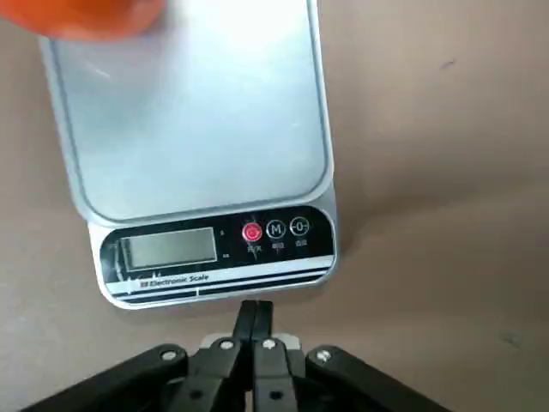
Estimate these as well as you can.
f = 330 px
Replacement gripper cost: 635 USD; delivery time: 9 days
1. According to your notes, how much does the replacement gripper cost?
The replacement gripper costs 635 USD.
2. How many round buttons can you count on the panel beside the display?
There are three round buttons on the panel.
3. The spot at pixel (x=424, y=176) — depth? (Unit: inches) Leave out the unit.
9.0
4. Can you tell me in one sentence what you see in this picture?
An electronic scale lies on a brownish surface with part of a smooth orange object at its far end, and my black gripper shows at the bottom edge.
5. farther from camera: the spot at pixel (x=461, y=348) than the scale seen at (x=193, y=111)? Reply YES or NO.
YES
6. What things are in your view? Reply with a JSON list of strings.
["electronic scale", "orange object partly out of view", "black gripper"]
